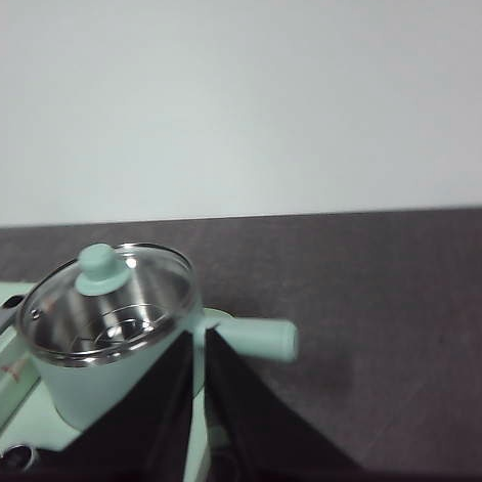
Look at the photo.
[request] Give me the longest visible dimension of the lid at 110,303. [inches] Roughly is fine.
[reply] ~6 in
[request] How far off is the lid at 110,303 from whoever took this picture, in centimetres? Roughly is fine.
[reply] ~46 cm
